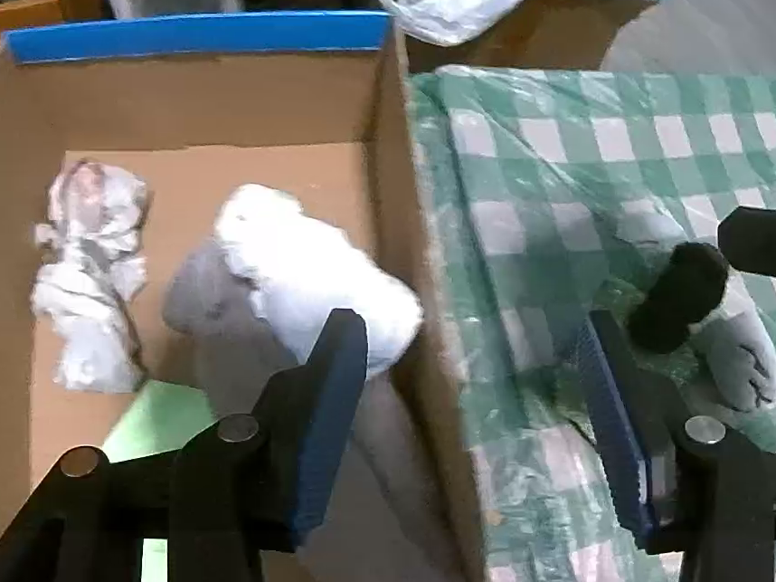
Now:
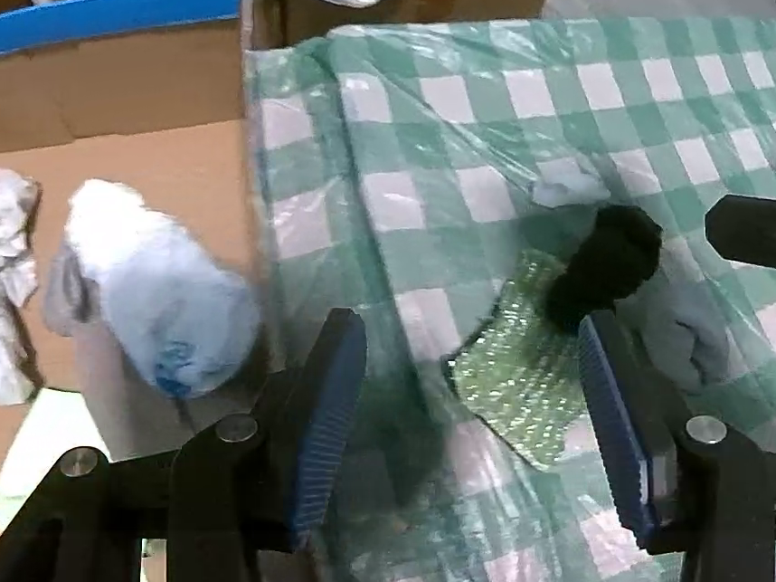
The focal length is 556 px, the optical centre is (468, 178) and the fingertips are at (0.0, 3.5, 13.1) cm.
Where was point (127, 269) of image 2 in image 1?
[282, 271]
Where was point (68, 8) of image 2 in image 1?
[212, 21]
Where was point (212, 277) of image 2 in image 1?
[375, 281]
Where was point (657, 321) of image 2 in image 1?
[722, 346]
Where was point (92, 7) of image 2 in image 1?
[237, 24]
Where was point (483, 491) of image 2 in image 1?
[571, 488]
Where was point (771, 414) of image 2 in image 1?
out of view
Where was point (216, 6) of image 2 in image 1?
[361, 38]
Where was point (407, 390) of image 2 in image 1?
[509, 396]
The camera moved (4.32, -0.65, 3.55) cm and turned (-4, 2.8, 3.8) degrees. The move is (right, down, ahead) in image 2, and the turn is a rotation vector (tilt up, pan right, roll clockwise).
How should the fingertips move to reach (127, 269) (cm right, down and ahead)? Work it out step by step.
Match in image 1: (282, 271)
Lens distortion: too large to triangulate
Depth by eye ~ 16.4 cm
Right of the camera ~ -11.8 cm
Down from the camera ~ 3.1 cm
Offset = (right, down, depth) - fingertips = (-11.8, 3.1, 16.4) - (0.0, 3.5, 13.1) = (-11.8, -0.4, 3.3) cm
Between the fingers? no
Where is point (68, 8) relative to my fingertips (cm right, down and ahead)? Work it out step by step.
Match in image 1: (212, 21)
Lens distortion: too large to triangulate
Depth by eye ~ 19.8 cm
Right of the camera ~ -18.4 cm
Down from the camera ~ -7.8 cm
Offset = (right, down, depth) - fingertips = (-18.4, -7.8, 19.8) - (0.0, 3.5, 13.1) = (-18.4, -11.3, 6.7) cm
Between the fingers? no
